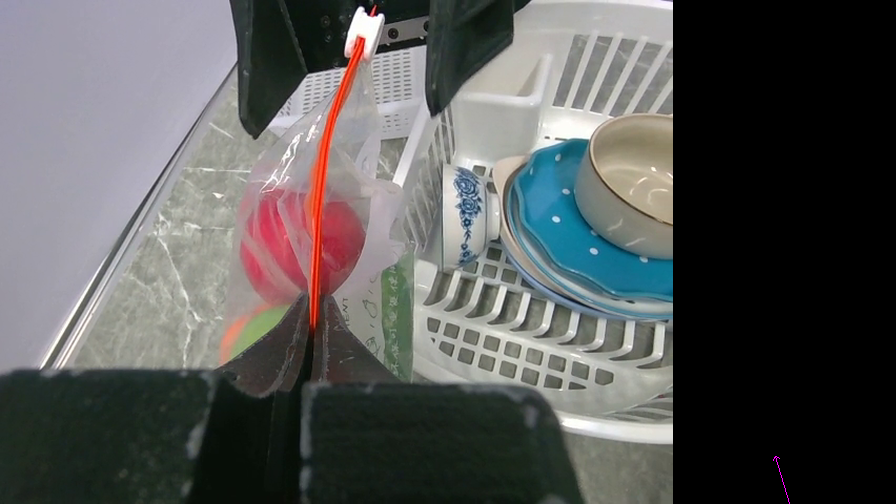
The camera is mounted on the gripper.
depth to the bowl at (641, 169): 42.0 centimeters
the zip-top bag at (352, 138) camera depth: 14.6 centimeters
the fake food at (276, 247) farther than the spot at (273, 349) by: 6.9 centimeters
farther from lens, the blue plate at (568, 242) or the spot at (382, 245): the blue plate at (568, 242)
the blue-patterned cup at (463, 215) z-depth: 39.2 centimeters
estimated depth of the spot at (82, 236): 60.3 centimeters
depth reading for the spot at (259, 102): 20.3 centimeters
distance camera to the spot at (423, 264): 44.9 centimeters
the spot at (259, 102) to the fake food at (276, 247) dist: 8.4 centimeters
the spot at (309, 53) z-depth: 24.0 centimeters
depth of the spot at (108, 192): 62.0 centimeters
